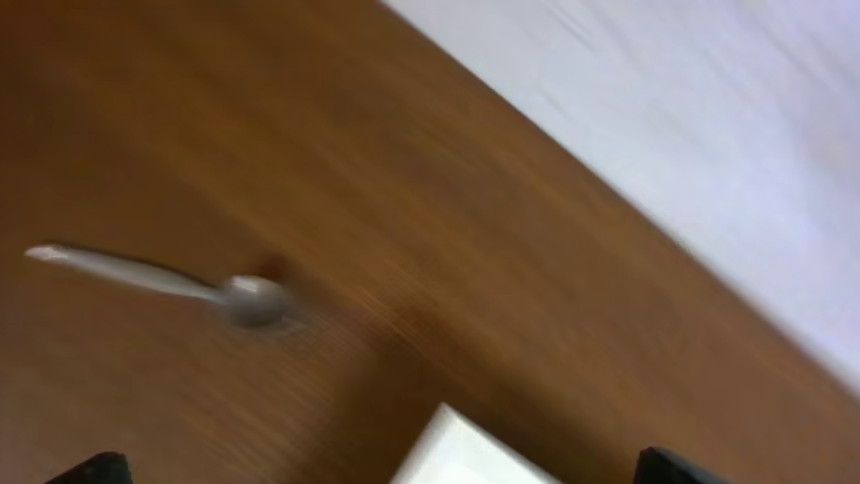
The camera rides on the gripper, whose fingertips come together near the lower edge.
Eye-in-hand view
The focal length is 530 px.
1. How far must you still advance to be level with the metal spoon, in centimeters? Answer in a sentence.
Looking down the gripper's axis, the fingertips are behind the metal spoon by 17.2 cm.
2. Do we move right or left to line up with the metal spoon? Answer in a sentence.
The lateral correction needed for the metal spoon is to the left.
